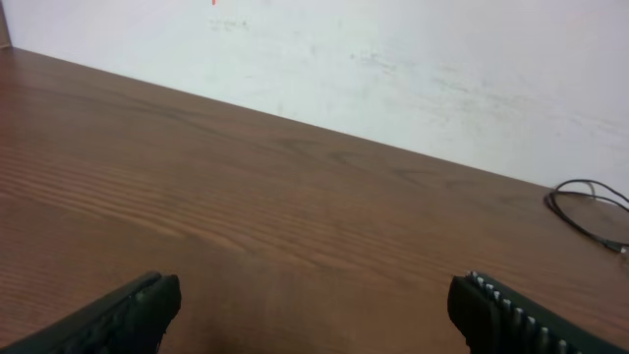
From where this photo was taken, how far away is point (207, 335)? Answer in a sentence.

Point (207, 335) sits 23.9 cm from the camera.

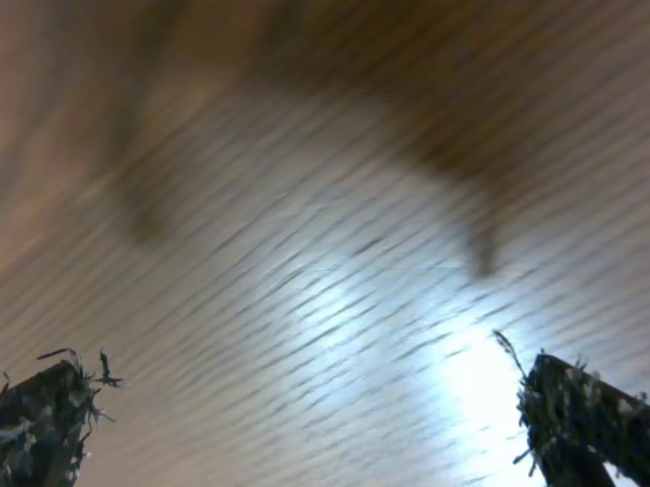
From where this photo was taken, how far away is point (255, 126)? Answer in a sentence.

Point (255, 126) sits 10.7 cm from the camera.

